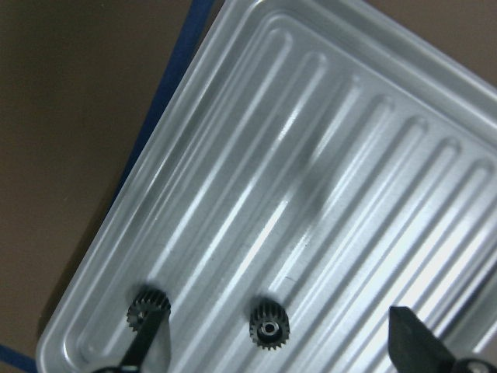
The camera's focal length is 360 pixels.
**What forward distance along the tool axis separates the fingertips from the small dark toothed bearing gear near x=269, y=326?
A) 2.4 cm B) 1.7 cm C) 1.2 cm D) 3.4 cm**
D

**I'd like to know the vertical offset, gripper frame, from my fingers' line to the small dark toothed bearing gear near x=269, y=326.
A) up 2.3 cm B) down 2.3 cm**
B

